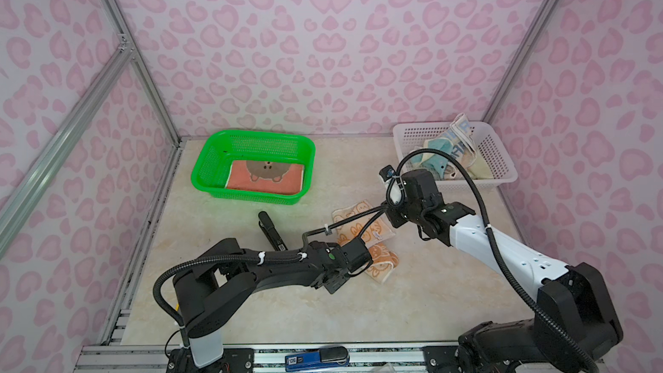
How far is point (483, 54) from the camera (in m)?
1.01
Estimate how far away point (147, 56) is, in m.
1.00
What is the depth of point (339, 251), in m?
0.69
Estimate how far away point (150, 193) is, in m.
1.10
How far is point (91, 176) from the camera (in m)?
0.83
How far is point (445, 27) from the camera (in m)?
0.95
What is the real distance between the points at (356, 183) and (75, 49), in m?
0.86
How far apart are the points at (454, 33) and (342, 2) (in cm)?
35.6
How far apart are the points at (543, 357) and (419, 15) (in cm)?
84.9
